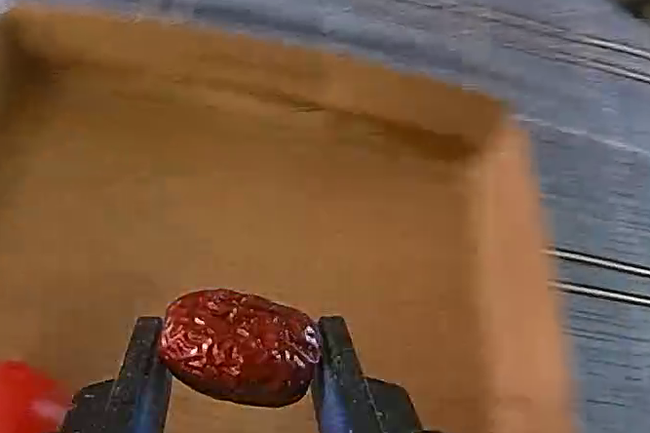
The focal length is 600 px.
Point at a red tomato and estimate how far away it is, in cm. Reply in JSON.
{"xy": [13, 404], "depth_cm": 13.3}
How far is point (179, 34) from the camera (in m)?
0.21
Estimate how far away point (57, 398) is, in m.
0.14
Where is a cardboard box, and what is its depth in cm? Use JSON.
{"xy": [95, 170], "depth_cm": 21.1}
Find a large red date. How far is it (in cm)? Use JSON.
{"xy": [235, 346], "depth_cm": 10.4}
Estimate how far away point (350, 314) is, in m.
0.19
